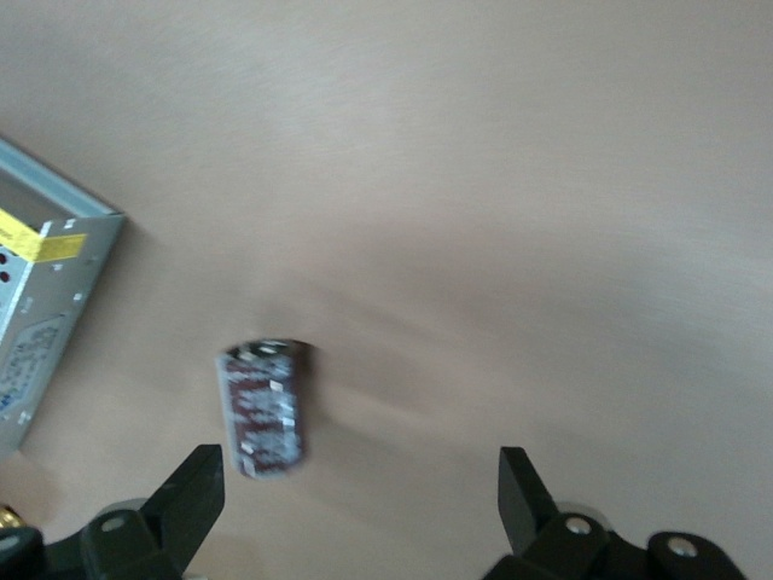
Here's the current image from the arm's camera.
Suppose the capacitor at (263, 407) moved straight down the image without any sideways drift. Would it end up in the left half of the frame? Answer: Yes
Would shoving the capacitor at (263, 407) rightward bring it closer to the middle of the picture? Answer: Yes
